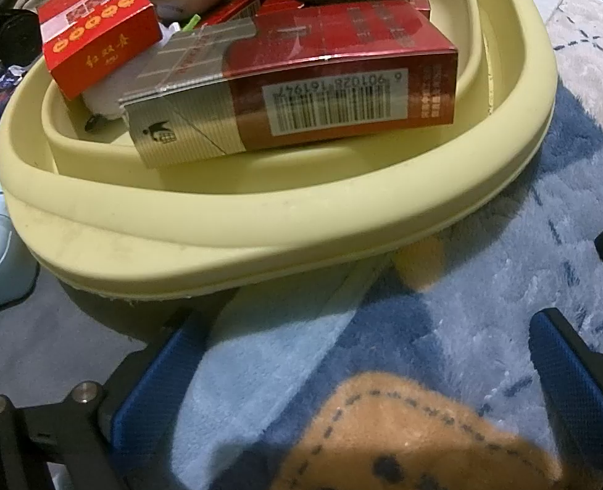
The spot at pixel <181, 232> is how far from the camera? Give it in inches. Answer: 3.4 in
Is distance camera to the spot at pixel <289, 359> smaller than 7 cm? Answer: no
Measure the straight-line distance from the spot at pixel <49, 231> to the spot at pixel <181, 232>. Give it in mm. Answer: 46 mm
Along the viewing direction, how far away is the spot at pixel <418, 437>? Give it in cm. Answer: 9.3 cm
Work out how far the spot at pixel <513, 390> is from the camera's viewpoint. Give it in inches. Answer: 3.8 in
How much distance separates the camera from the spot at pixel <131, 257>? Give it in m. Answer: 0.087 m
